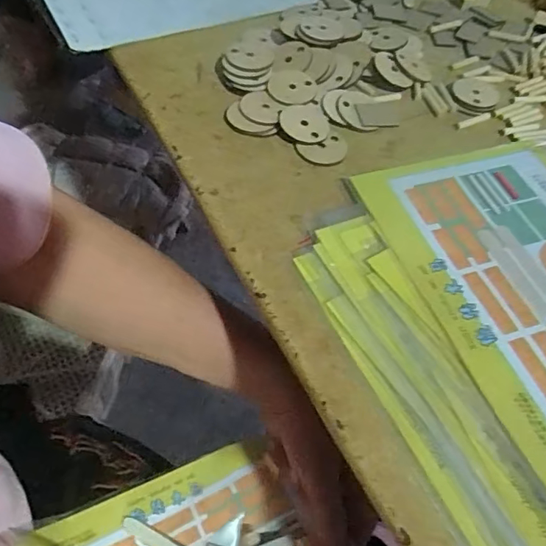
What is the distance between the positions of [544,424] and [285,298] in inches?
5.26

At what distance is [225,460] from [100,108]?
134.2cm

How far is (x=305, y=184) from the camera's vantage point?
1.039 feet

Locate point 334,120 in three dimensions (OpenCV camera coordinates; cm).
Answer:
(4.2, -10.5, 34.8)

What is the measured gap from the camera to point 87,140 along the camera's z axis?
101.6cm

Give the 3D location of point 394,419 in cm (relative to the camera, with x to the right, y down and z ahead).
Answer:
(5.6, 6.7, 23.1)

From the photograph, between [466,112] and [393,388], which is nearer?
[393,388]

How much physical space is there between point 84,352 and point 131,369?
0.334ft

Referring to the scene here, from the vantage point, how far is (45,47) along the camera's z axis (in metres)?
1.411

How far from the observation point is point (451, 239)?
28.7cm

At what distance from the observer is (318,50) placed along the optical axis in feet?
1.227

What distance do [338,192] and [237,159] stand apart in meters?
0.068

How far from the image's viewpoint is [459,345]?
24.7 cm

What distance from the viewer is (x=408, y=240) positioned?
0.930 ft

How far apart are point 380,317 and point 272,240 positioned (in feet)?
0.245

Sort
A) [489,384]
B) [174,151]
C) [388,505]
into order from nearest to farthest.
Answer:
[388,505], [489,384], [174,151]

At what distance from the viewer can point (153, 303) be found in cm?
32.8

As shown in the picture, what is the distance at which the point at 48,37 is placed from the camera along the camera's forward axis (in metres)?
1.386

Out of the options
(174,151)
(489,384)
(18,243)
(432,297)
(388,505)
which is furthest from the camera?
(174,151)

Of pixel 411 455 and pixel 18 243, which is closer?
pixel 411 455

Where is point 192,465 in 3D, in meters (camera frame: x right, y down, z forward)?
(-0.062, 0.148, 0.387)

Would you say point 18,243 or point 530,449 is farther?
point 18,243

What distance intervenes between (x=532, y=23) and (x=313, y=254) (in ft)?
1.130
